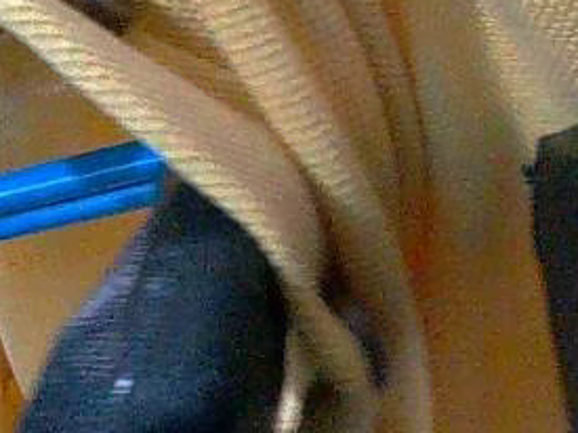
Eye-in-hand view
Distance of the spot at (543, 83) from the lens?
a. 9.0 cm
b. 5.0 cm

a

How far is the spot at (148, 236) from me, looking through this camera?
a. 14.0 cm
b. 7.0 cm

b

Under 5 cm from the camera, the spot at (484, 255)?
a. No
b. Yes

a

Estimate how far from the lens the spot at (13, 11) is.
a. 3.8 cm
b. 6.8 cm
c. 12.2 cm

b

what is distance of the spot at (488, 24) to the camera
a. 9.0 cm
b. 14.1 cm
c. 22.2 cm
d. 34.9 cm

a

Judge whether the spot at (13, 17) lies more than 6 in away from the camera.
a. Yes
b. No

b

